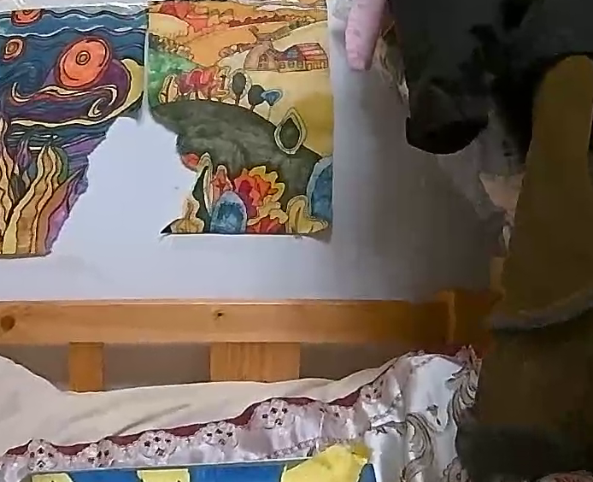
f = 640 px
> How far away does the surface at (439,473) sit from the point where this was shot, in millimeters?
560 millimeters from the camera.
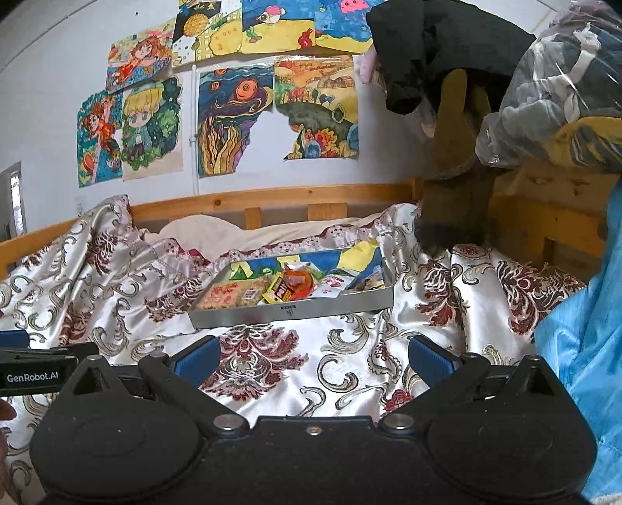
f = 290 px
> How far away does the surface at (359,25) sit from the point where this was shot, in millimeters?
726 millimeters from the camera.
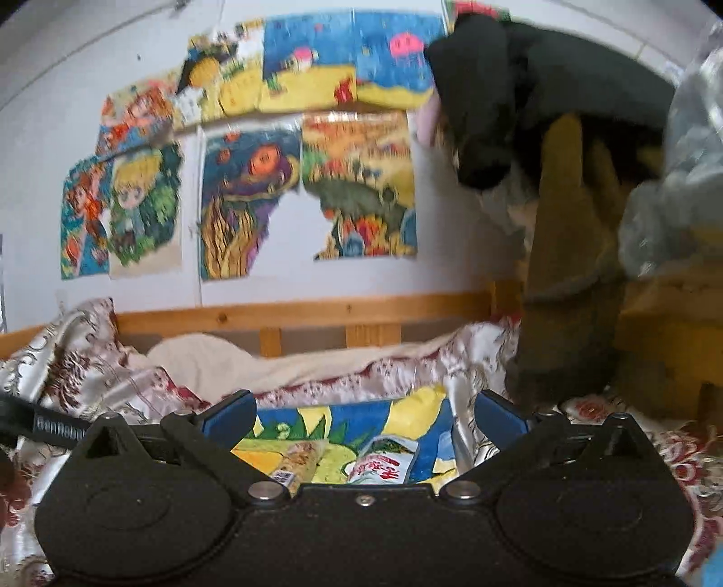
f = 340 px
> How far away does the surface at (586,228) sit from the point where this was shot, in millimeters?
300 millimeters from the camera.
